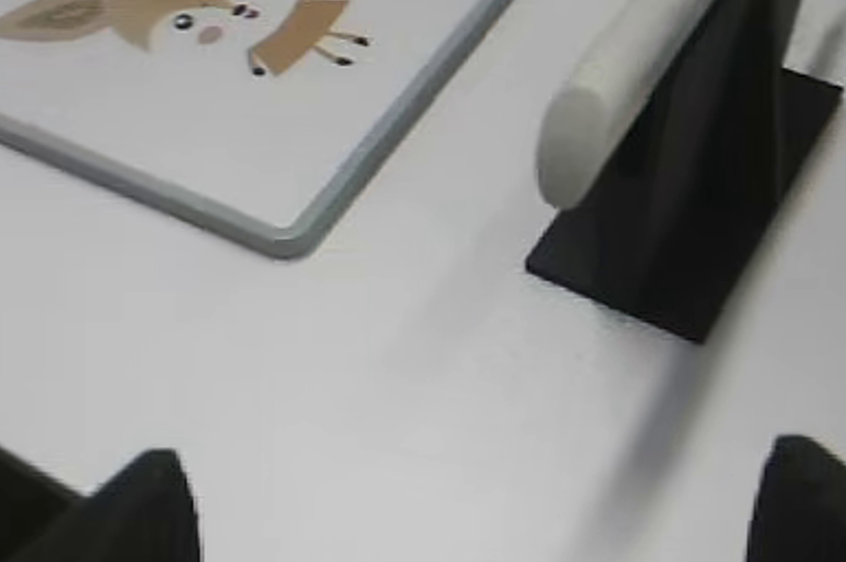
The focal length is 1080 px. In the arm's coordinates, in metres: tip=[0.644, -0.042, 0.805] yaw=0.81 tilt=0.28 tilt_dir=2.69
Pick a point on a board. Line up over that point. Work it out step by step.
Board: at (238, 97)
Going straight down, the gripper lands at: (534, 236)
Offset right in the image ~ -0.144 m
Offset up in the image ~ 0.059 m
Image right, in the arm's axes = (cos(yaw), sin(yaw)) = (cos(0.81), sin(0.81)) = (0.689, 0.724)
Image up, in the arm's axes = (-sin(yaw), cos(yaw)) = (-0.724, 0.689)
Move = offset right * image right + offset up * image up = -0.144 * (0.689, 0.724) + 0.059 * (-0.724, 0.689) = (-0.142, -0.064) m
New position = tip + move = (0.644, -0.042) + (-0.142, -0.064) = (0.502, -0.106) m
Distance to move = sqrt((-0.142)**2 + (-0.064)**2) = 0.156 m
Already lined up (within 0.02 m)? 0.156 >= 0.02, so no
